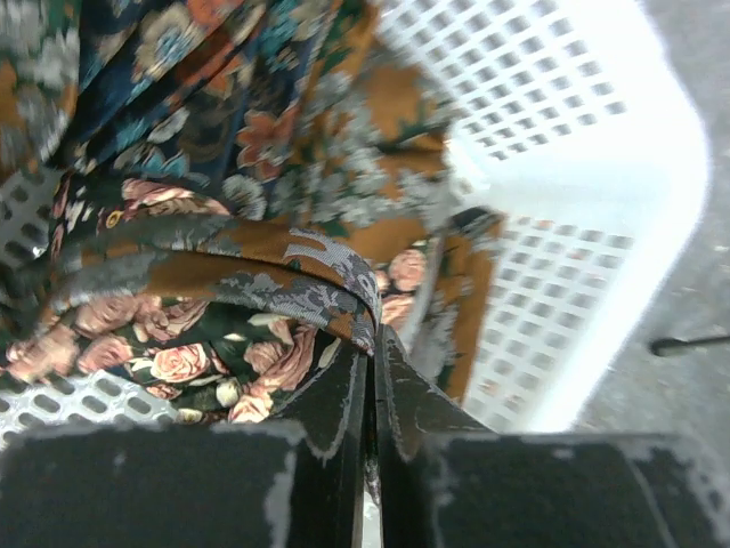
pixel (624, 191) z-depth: 22cm
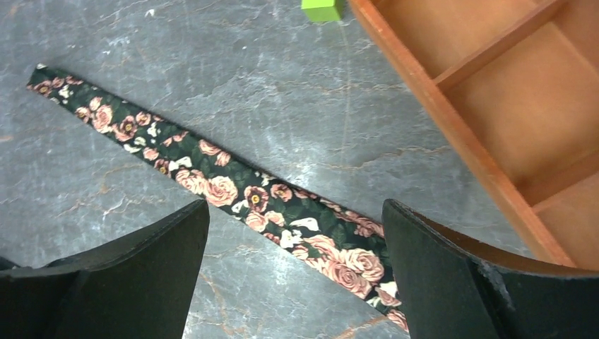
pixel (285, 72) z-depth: 26cm
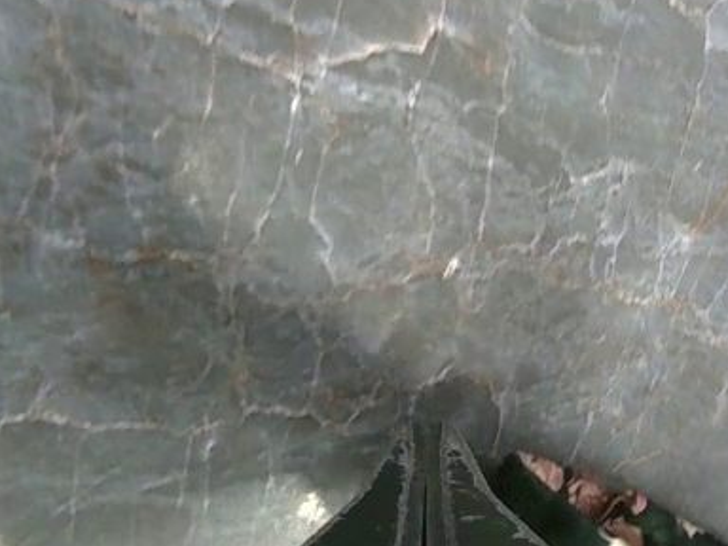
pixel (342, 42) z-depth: 12cm
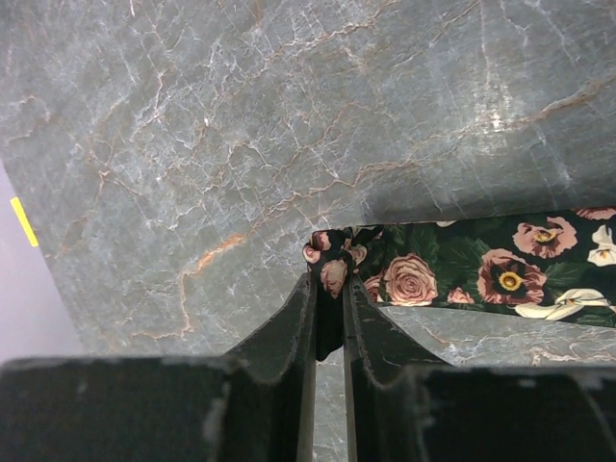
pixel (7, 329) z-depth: 47cm
